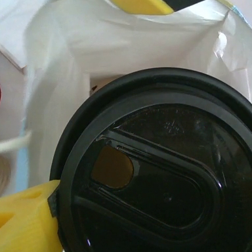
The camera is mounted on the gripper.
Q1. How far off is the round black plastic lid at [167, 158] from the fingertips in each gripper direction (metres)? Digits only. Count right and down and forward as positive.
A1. 0.000, -0.016, 0.000

